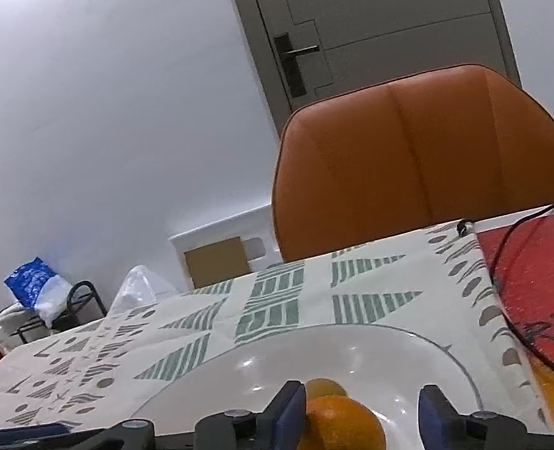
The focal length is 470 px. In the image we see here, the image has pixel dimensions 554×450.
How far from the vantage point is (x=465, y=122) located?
709 mm

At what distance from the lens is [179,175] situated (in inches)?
71.47

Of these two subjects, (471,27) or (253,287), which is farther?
(471,27)

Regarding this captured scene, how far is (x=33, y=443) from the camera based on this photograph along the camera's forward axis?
0.15 meters

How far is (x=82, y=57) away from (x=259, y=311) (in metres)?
1.71

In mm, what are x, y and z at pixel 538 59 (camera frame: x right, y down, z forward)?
(807, -561, 1279)

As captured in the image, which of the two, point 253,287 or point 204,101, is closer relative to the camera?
point 253,287

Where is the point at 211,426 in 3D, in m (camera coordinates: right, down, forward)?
(-0.014, 0.040, 0.087)

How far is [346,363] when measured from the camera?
26.4 centimetres

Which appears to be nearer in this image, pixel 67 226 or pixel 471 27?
pixel 471 27

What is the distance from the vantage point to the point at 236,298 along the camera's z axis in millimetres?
486

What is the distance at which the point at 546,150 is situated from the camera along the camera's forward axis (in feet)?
2.07

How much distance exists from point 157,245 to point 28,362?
1.37m

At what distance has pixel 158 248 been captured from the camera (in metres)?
1.92

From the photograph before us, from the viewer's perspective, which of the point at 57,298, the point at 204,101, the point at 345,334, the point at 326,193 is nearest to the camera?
the point at 345,334

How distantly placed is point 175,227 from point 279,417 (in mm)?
1826

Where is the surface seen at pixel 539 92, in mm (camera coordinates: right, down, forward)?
(848, -471, 1354)

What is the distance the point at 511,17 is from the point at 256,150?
1.04 metres

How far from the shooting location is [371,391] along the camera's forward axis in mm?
244

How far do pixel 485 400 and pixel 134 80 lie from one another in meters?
1.79

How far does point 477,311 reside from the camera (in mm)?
280

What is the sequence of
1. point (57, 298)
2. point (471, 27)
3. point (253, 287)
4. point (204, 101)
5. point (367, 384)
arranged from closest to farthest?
point (367, 384) < point (253, 287) < point (471, 27) < point (204, 101) < point (57, 298)

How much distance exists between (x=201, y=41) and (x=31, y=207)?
3.504 ft
